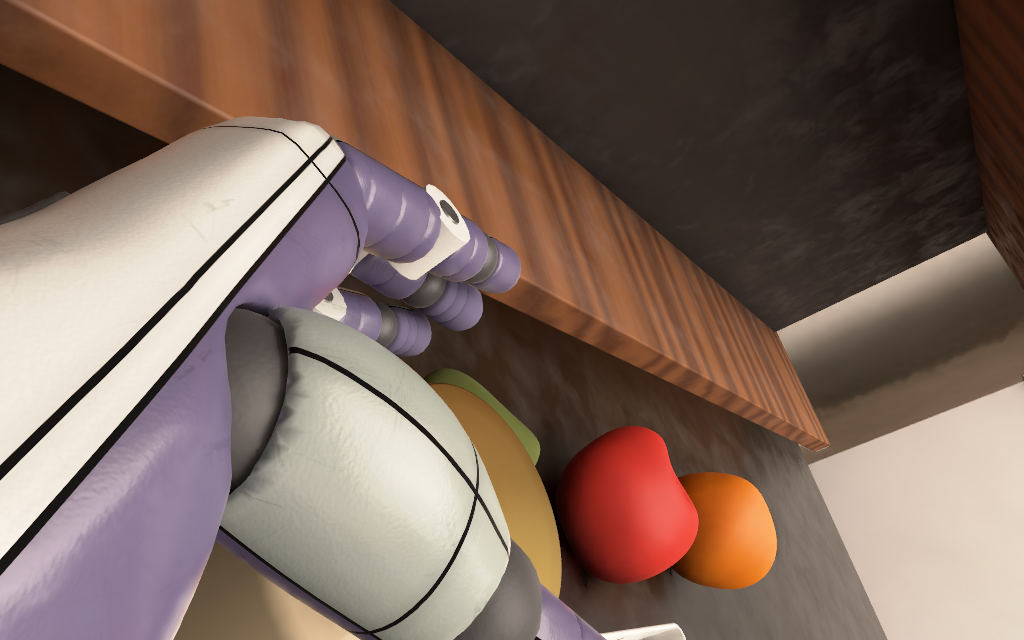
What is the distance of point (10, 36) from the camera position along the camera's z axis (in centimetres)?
22.4

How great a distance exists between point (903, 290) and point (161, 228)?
5.047 ft

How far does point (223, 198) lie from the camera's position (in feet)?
0.298

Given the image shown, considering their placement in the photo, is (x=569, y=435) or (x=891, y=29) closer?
(x=569, y=435)

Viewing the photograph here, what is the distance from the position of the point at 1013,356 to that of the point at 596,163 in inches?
77.08

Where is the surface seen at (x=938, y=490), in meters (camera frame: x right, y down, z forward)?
(0.680, 0.272, 1.202)

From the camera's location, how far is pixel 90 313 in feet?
0.213

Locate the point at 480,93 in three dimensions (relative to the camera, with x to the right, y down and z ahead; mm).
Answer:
(-22, -156, 518)

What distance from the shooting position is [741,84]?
0.613m

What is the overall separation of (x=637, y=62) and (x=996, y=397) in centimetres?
97.3

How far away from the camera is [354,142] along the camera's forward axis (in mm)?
340

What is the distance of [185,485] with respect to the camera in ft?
0.218

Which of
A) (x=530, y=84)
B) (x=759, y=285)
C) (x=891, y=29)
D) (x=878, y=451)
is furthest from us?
(x=878, y=451)

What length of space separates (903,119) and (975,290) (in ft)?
3.226

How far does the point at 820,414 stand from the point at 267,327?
2.207 m

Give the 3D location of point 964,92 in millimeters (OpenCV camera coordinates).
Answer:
(424, -213, 707)

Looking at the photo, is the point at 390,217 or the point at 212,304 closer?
the point at 212,304

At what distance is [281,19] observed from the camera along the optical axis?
337 millimetres

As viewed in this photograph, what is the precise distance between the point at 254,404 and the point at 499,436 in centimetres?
13.8

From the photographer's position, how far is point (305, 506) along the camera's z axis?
8.1 centimetres

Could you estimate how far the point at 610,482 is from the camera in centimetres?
46.4

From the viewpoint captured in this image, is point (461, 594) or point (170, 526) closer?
point (170, 526)

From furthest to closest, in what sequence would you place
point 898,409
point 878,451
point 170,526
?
point 898,409
point 878,451
point 170,526
